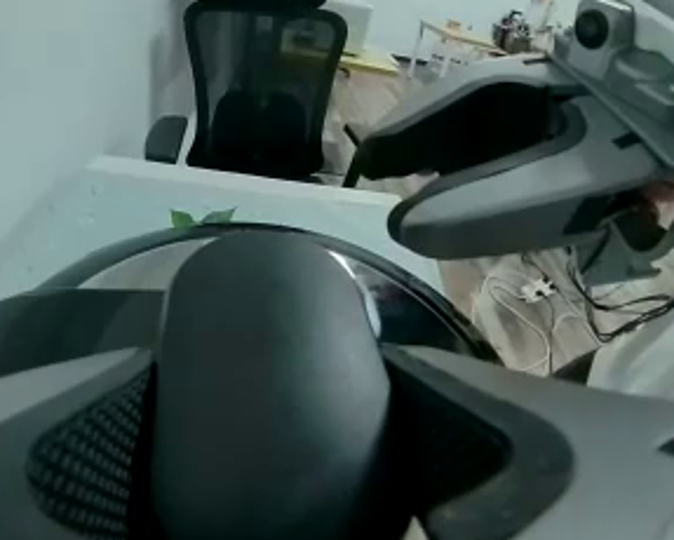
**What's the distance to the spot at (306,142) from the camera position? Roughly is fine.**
1144 millimetres

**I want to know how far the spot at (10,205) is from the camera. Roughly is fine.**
408 millimetres

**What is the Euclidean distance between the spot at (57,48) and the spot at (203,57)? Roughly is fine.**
546 millimetres

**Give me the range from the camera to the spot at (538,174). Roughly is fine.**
118 millimetres

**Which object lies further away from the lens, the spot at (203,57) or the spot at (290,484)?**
The spot at (203,57)

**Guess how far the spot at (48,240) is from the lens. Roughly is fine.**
402 millimetres

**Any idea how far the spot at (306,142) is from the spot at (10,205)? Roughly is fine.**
915 millimetres

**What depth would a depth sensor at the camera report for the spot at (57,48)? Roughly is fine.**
419 millimetres

